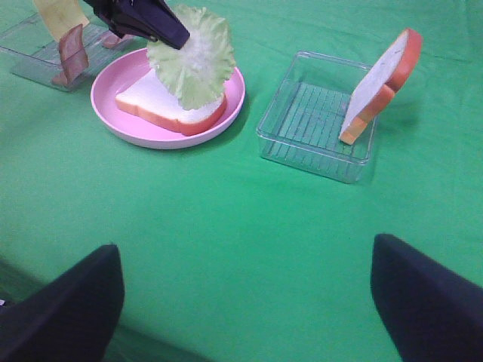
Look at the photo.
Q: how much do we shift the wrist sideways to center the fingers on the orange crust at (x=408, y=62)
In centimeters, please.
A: 18.7 centimeters to the right, roughly.
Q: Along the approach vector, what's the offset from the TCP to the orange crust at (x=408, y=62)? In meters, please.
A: Looks like 0.318 meters.
